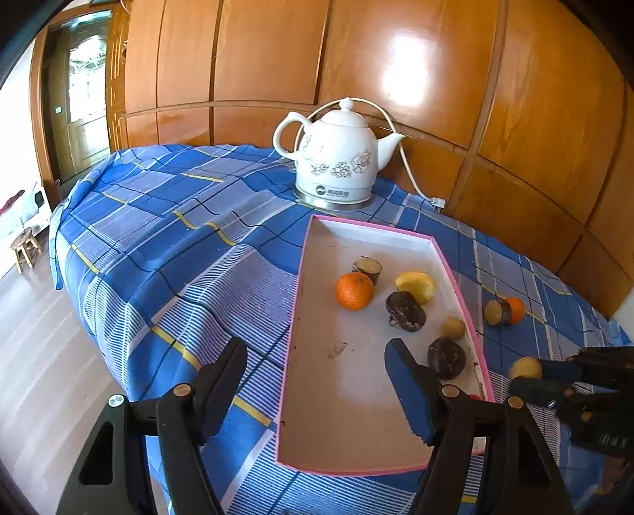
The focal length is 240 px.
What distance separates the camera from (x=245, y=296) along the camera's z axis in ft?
0.826

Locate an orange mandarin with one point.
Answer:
(355, 291)

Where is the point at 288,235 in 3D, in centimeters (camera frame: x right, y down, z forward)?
(-3.9, -6.0, 34.7)

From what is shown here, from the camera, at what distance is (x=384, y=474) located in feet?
0.391

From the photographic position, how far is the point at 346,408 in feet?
0.586

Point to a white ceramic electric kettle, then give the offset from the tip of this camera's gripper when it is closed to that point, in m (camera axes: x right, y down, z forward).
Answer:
(337, 159), offset (0.036, -0.226, 0.233)

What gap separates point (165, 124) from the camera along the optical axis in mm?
726

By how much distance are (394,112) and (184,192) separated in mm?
488

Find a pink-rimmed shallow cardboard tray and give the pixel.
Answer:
[400, 234]

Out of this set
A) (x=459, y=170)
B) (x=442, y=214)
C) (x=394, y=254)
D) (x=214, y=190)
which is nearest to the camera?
(x=394, y=254)

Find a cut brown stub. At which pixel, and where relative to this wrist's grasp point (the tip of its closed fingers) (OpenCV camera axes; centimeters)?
[496, 312], offset (24.5, 1.4, 12.9)

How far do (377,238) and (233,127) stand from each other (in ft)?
2.012

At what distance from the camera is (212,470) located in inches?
5.30

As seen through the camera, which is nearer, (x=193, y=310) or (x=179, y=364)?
(x=179, y=364)

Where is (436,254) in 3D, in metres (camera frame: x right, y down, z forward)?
(0.175, -0.033, 0.322)

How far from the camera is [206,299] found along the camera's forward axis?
0.223 meters

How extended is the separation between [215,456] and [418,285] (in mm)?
270

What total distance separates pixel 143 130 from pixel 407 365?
4.398 ft

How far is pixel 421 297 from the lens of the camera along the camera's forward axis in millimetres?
267

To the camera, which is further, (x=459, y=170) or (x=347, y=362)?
(x=459, y=170)

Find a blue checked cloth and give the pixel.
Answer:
(178, 238)

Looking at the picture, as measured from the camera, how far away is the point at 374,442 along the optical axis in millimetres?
158
